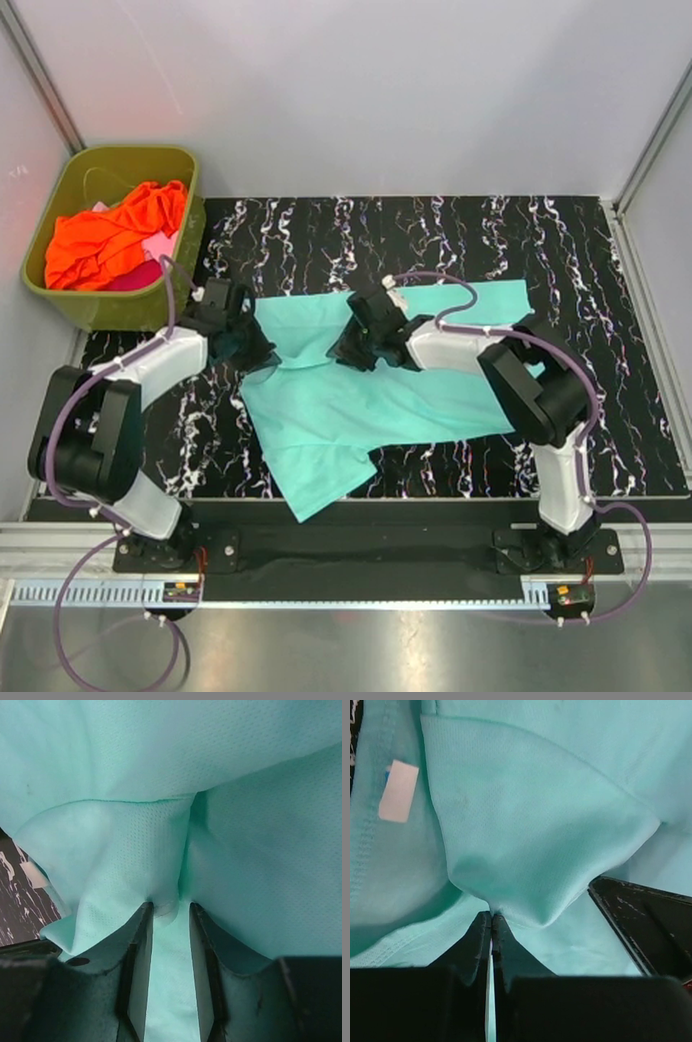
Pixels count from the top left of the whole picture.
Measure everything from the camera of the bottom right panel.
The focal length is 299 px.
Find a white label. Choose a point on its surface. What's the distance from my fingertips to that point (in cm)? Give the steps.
Where the fingertips would meet: at (492, 921), depth ≈ 14.9 cm
White label: at (399, 791), depth ≈ 13.8 cm
Forward = object depth − fingertip depth = 13.8 − 14.9 = -1.1 cm
Right of the fingertips ≈ -4.3 cm
Down from the fingertips ≈ -6.2 cm
Distance = √(forward² + right² + down²) = √((-1.1)² + (-4.3)² + (-6.2)²) = 7.6 cm
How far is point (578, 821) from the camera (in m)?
0.177
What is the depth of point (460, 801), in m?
0.144
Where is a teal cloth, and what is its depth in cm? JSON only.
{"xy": [541, 849], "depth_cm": 17.2}
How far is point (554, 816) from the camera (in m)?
0.171
